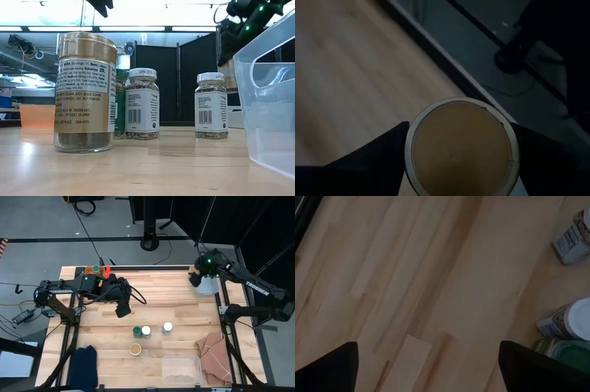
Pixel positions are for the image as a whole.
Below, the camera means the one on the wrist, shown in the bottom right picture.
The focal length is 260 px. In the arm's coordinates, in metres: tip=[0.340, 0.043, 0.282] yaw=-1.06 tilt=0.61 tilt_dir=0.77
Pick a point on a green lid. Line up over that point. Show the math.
Green lid: pixel (572, 355)
Spot straight below the gripper: (449, 368)
Gap right in the picture ≈ 0.125 m
Gap up in the picture ≈ 0.009 m
Picture right, in the arm's axes = (cos(yaw), sin(yaw)) = (cos(-1.06), sin(-1.06)) = (0.489, -0.872)
Picture up, in the arm's axes = (-sin(yaw), cos(yaw)) = (0.872, 0.489)
Move = gap right · picture right + gap up · picture up = 0.125 · (0.489, -0.872) + 0.009 · (0.872, 0.489) = (0.069, -0.105) m
Target = tip + move = (0.340, 0.043) + (0.069, -0.105) = (0.409, -0.062) m
Distance to move = √(0.069² + (-0.105)²) = 0.126 m
Already lined up (within 0.02 m)? 0.126 ≥ 0.02, so no
